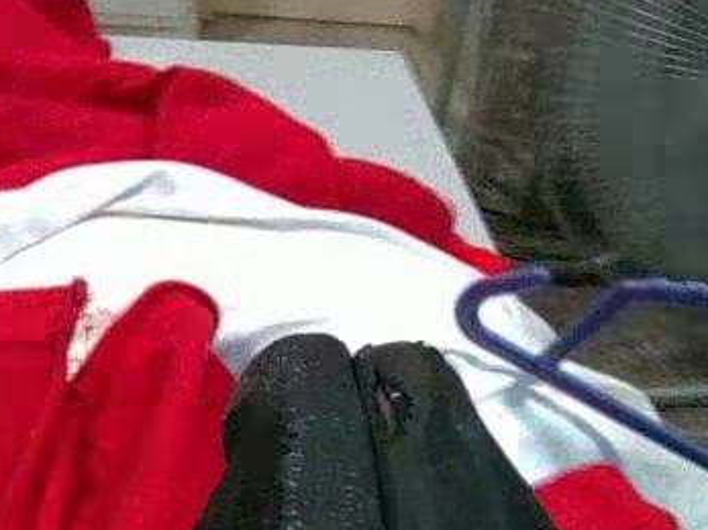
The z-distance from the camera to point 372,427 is 76 mm.
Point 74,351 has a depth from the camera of 216 mm.
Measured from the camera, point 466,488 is 67 mm away.
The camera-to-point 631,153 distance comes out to 804 mm.
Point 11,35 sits 466 mm from the camera.
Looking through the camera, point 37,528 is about 176 mm away.
